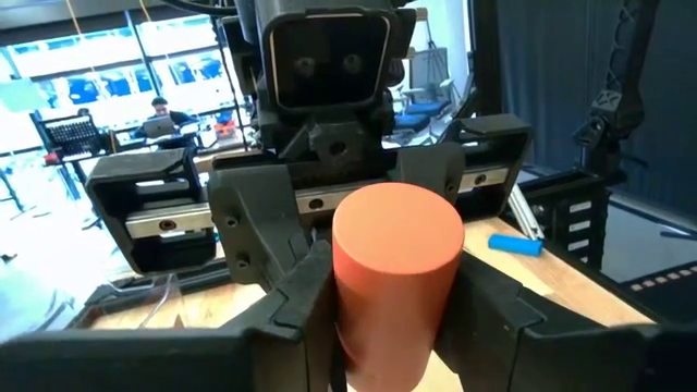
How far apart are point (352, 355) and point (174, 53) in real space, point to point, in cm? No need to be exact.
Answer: 430
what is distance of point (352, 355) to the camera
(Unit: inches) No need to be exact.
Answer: 4
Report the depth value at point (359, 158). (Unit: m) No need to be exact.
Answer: 0.15
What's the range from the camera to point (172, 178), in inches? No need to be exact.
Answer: 5
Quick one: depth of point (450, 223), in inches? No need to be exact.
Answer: 3
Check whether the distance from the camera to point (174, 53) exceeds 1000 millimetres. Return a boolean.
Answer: True
